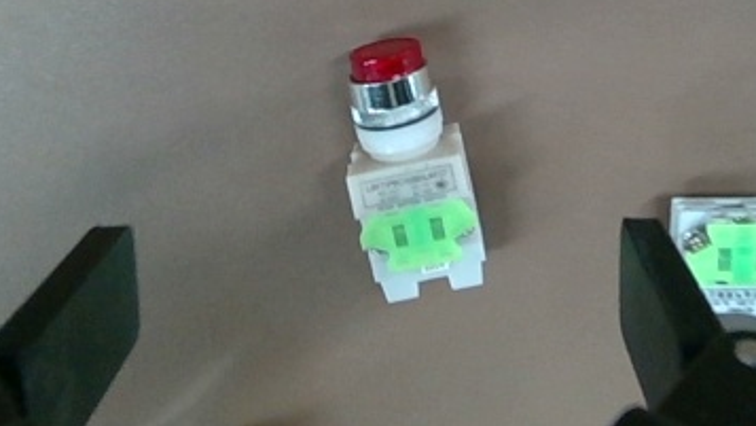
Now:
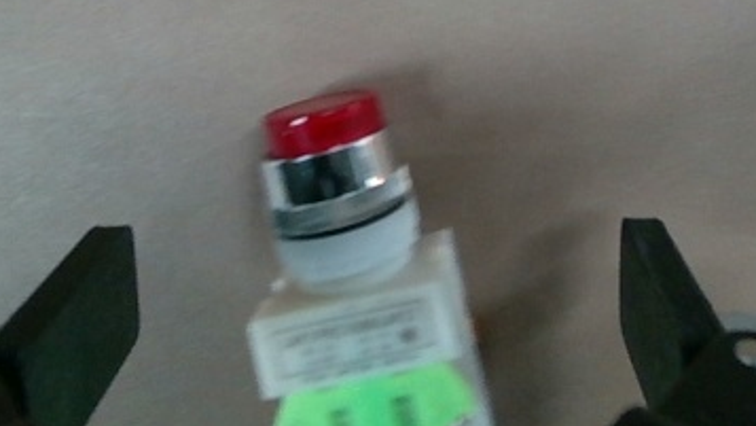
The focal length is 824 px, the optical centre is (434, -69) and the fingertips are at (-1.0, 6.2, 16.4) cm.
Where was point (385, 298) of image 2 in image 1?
[427, 164]
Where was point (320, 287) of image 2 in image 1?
[387, 157]
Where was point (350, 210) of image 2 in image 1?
[403, 115]
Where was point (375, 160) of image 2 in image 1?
[419, 84]
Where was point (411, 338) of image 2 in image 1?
[442, 185]
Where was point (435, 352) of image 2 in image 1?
[455, 193]
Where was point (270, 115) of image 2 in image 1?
[351, 53]
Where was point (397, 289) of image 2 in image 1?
[433, 159]
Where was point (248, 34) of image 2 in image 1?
[331, 0]
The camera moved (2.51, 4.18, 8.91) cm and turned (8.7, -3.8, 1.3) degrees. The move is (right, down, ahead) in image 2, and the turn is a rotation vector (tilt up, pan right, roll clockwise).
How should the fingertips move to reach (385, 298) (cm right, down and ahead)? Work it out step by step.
Same point in image 1: (427, 164)
Lens distortion: small
With the camera's turn undone = (427, 164) rotated by (-8.7, 3.8, -1.3) degrees = (490, 306)
Disparity in x = 490 - 385 = 105 px
Pixels from centre = 490 - 434 = 56 px
Depth = (focal length * move right - pixels from centre * move ahead) / disparity = (824 * 2.51 - 56 * 8.91) / 105 = (2068.24 - 498.96) / 105 = 1569.28 / 105 = 14.9 cm
Right of the camera = (x - centre x) * depth / focal length = (385 - 434) * 14.9 / 824 = -0.9 cm
Down from the camera = (y - centre y) * depth / focal length = (298 - (-69)) * 14.9 / 824 = 6.6 cm
From the fingertips = (right, down, depth) - fingertips = (-0.9, 6.6, 14.9) - (-1.0, 6.2, 16.4) = (0.1, 0.4, -1.5) cm
Would the fingertips close on that exact spot? yes
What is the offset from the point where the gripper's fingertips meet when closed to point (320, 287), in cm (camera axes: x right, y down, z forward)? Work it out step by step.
Same point in image 1: (387, 157)
Lens distortion: small
With the camera's turn undone = (387, 157) rotated by (-8.7, 3.8, -1.3) degrees = (448, 299)
Disparity in x = 448 - 320 = 128 px
Pixels from centre = 448 - 434 = 14 px
Depth = (focal length * move right - pixels from centre * move ahead) / disparity = (824 * 2.51 - 14 * 8.91) / 128 = (2068.24 - 124.74) / 128 = 1943.5 / 128 = 15.2 cm
Right of the camera = (x - centre x) * depth / focal length = (320 - 434) * 15.2 / 824 = -2.1 cm
Down from the camera = (y - centre y) * depth / focal length = (287 - (-69)) * 15.2 / 824 = 6.6 cm
From the fingertips = (right, down, depth) - fingertips = (-2.1, 6.6, 15.2) - (-1.0, 6.2, 16.4) = (-1.1, 0.4, -1.2) cm
Would the fingertips close on that exact spot? yes
